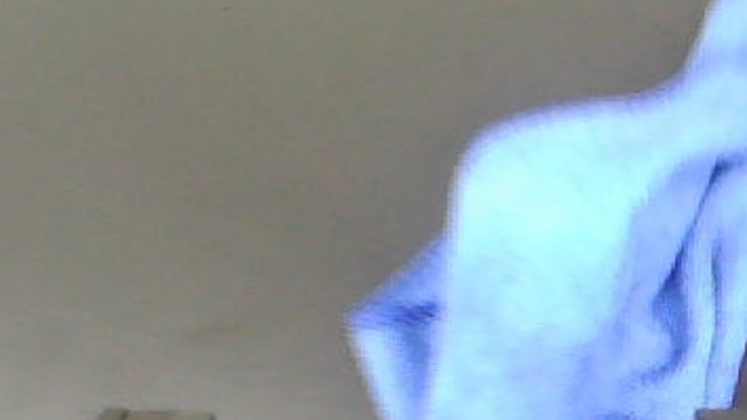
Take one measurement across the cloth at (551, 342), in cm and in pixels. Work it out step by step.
True span ≈ 10.2 cm
Endpoints: (384, 285), (730, 404)
Span in pixels = √((730 − 384)² + (404 − 285)²) = 366 px
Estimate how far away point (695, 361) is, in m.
0.27
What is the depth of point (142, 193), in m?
0.34
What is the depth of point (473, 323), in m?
0.27
